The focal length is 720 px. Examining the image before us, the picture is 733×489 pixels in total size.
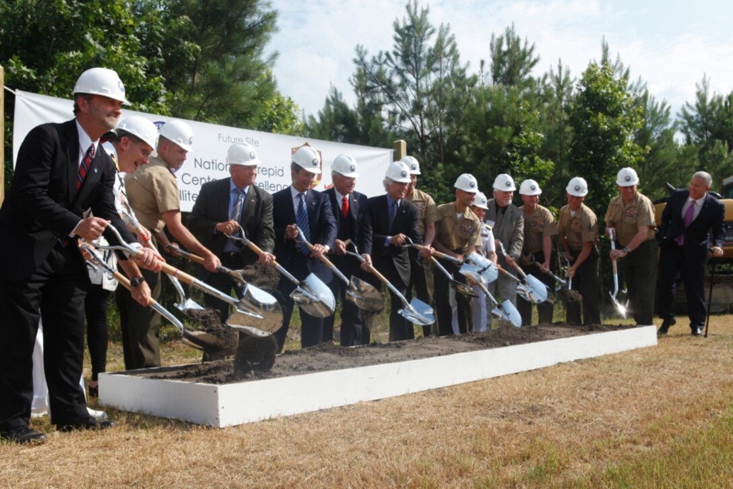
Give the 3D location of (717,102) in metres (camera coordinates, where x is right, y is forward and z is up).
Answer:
(12.12, 24.83, 4.92)

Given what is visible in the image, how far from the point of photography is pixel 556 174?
16.5 meters

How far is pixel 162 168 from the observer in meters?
5.33

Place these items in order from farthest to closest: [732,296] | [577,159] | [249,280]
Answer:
1. [577,159]
2. [732,296]
3. [249,280]

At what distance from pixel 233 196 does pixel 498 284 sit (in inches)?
175

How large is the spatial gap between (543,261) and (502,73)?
954 cm

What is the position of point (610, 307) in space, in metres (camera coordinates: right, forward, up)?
(5.05, 14.93, -1.31)

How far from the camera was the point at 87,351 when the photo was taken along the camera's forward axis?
8.22 meters

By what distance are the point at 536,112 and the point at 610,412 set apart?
12.5 meters

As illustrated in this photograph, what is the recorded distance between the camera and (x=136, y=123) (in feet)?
16.3

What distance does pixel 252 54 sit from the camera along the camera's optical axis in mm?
13062

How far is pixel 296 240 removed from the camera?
21.7 ft

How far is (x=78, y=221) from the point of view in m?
3.76

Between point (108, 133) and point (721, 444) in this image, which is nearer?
point (721, 444)

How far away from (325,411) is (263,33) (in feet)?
32.2

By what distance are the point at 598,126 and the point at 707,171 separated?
9151 millimetres

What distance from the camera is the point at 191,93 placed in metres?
12.2

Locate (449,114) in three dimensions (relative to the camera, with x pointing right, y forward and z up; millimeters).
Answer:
(1939, 16906, 3062)

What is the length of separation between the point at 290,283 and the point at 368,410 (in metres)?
2.13

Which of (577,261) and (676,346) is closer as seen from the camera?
(676,346)

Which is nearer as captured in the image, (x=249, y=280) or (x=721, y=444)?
(x=721, y=444)

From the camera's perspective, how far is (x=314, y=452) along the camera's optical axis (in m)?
3.56

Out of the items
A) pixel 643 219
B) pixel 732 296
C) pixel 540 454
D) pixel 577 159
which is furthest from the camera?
pixel 577 159
